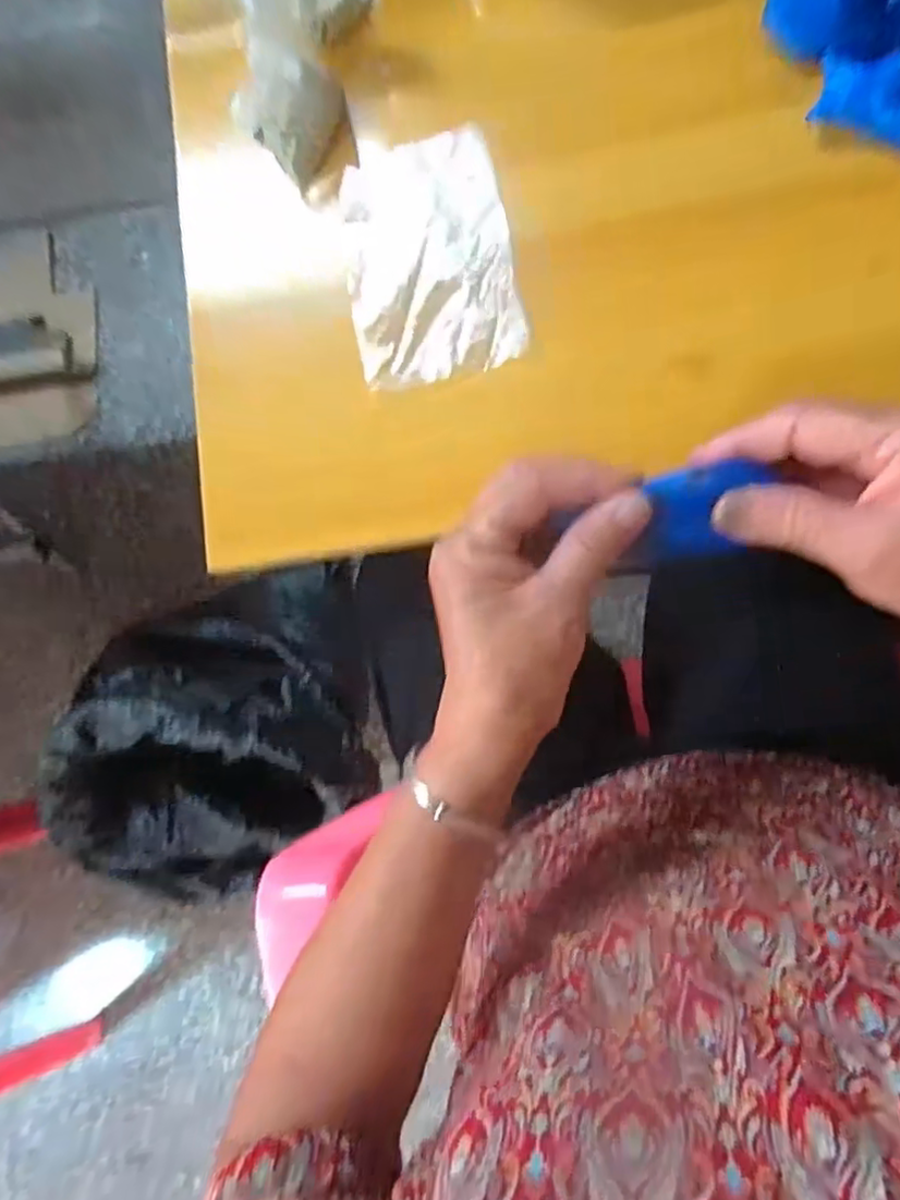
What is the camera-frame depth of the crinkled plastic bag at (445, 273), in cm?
40.2
